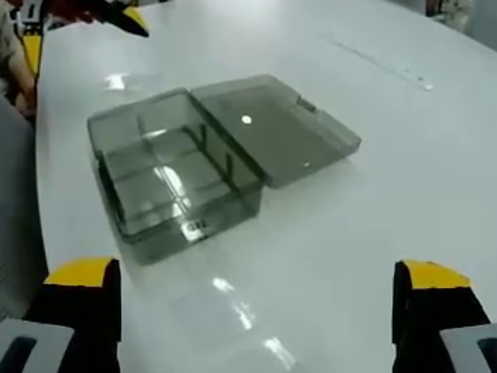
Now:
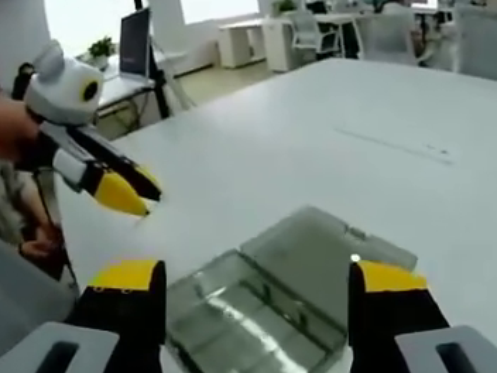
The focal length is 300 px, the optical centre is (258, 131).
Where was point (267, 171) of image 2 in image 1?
[242, 51]
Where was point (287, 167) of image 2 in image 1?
[262, 51]
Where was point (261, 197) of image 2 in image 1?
[229, 68]
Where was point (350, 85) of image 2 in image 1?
[351, 9]
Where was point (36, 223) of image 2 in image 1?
[18, 90]
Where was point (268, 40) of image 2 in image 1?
out of view
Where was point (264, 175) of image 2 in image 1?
[238, 53]
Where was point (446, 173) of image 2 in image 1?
[417, 94]
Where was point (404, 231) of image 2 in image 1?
[358, 123]
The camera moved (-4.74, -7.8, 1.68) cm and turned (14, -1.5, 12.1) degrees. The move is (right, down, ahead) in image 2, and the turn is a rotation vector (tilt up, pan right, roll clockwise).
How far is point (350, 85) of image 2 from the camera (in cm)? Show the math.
Same point in image 1: (351, 9)
Lens distortion: too large to triangulate
Depth by eye ≈ 90.6 cm
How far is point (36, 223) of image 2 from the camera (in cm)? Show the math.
Same point in image 1: (18, 90)
Lens distortion: too large to triangulate
Depth by eye ≈ 74.0 cm
